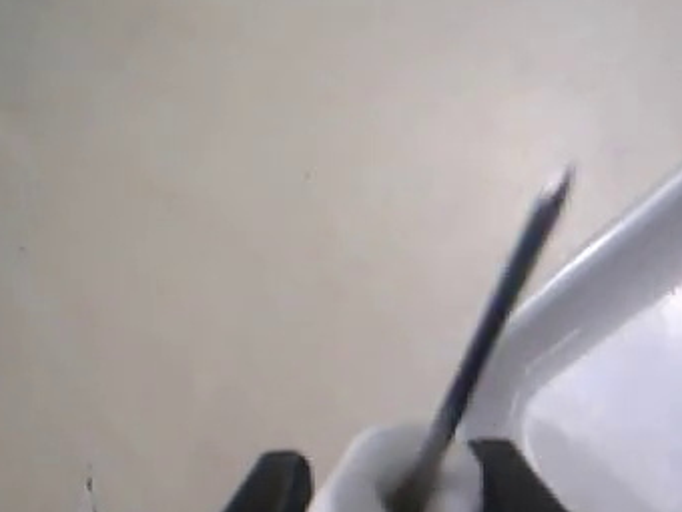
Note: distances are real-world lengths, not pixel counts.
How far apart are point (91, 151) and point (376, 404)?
273 mm

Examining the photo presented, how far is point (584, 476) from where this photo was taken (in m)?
0.247

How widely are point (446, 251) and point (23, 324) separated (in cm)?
32.9

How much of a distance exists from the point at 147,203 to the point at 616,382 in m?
0.275

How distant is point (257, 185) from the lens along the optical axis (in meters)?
0.391

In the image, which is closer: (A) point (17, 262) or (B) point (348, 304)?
(B) point (348, 304)

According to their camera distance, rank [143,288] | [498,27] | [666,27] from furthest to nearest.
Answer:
[143,288], [498,27], [666,27]

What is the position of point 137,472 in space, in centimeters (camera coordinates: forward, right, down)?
(42.5, -8.6, 9.2)

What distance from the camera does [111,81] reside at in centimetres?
52.1

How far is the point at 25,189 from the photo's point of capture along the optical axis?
1.929 ft

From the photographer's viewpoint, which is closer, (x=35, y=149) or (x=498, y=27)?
(x=498, y=27)

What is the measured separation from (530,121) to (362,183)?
0.075 metres

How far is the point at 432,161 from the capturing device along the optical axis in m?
0.312

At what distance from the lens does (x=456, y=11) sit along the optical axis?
31.5 cm

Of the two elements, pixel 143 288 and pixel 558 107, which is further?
pixel 143 288

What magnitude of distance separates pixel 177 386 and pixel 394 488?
1.053ft

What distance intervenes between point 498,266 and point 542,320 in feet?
0.087

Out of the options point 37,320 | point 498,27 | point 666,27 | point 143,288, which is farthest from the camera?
point 37,320

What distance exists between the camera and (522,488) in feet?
0.333

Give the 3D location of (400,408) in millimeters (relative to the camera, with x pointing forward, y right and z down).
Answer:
(304, 18, 47)

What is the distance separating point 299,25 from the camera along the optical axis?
387 millimetres

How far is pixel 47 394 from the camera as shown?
0.510 meters

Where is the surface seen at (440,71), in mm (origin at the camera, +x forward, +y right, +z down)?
(317, 32, -59)
